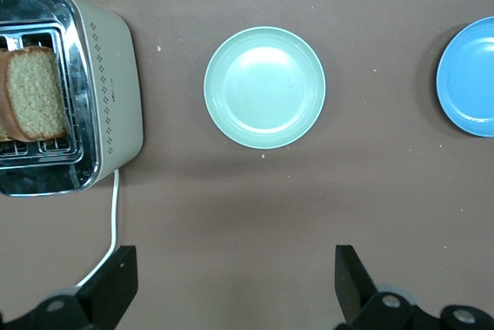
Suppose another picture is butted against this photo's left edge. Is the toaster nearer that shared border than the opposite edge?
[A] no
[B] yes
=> B
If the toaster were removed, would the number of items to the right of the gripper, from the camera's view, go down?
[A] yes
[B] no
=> B
